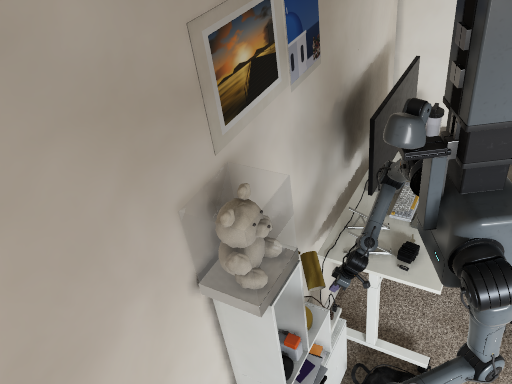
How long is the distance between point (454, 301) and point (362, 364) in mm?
783

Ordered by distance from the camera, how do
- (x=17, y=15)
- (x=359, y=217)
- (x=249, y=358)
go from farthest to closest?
(x=359, y=217) > (x=249, y=358) > (x=17, y=15)

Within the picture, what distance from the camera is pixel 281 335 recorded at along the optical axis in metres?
1.744

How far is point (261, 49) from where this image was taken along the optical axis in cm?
145.2

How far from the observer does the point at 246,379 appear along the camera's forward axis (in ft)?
5.673

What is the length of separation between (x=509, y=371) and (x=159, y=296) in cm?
201.2

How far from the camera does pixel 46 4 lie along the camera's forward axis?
79.6 cm

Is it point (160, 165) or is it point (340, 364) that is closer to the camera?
point (160, 165)

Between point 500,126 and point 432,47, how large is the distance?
1.989 metres

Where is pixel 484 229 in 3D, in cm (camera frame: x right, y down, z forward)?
(52.7, 8.6, 104.6)

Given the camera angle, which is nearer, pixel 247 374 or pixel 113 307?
pixel 113 307

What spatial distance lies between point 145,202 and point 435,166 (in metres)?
0.716

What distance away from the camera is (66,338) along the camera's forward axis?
100.1 cm

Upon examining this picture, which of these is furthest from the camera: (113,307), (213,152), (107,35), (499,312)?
(213,152)

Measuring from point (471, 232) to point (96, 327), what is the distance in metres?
0.911

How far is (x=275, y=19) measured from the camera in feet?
4.885

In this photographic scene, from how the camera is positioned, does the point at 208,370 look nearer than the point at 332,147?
Yes

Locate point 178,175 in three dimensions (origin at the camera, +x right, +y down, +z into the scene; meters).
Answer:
(-0.209, -0.045, 1.224)

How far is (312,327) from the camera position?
1.842 meters

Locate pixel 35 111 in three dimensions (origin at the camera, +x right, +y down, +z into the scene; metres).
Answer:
(-0.399, -0.146, 0.821)

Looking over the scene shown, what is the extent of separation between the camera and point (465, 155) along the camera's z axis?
104.1cm

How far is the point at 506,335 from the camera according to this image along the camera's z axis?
2.503m

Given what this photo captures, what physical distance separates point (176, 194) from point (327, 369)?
1137mm
